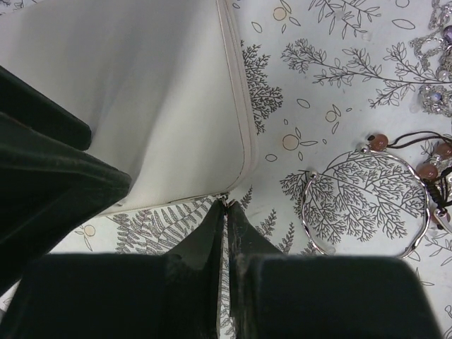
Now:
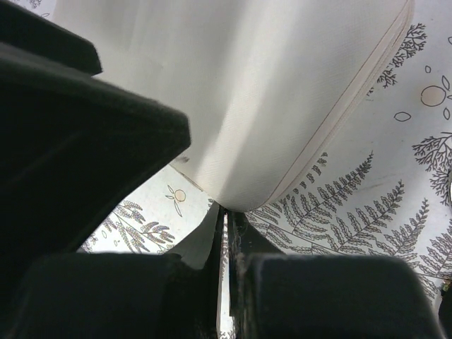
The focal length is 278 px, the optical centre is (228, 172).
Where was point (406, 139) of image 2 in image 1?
[275, 175]
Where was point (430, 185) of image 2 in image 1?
[294, 211]
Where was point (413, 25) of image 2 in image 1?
[273, 87]
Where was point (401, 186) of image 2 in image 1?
[274, 212]
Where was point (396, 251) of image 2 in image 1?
hidden
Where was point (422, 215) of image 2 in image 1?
[290, 235]
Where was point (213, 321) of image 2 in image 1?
on the gripper
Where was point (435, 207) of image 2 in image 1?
[298, 228]
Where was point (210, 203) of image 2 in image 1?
[120, 235]
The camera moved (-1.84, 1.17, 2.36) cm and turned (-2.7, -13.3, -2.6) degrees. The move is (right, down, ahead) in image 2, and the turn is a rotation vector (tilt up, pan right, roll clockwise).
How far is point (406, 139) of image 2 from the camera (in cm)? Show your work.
In image 1: (275, 175)
Lens distortion: small
Without the rotation = (275, 175) rotated by (2.7, 13.3, 2.6) degrees = (346, 165)
Parallax in x = 346 − 406 = -60 px
Pixels from centre = 346 − 228 = 118 px
Depth = (focal length × move right − pixels from centre × move ahead) / parallax = (278 × (-1.84) − 118 × 2.36) / (-60) = (-511.52 − 278.48) / (-60) = -790 / (-60) = 13.2 cm
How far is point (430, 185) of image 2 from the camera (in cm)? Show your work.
In image 1: (294, 211)
Lens distortion: small
Without the rotation = (294, 211) rotated by (2.7, 13.3, 2.6) degrees = (365, 205)
Parallax in x = 365 − 430 = -65 px
Pixels from centre = 365 − 228 = 137 px
Depth = (focal length × move right − pixels from centre × move ahead) / parallax = (278 × (-1.84) − 137 × 2.36) / (-65) = (-511.52 − 323.32) / (-65) = -834.84 / (-65) = 12.8 cm
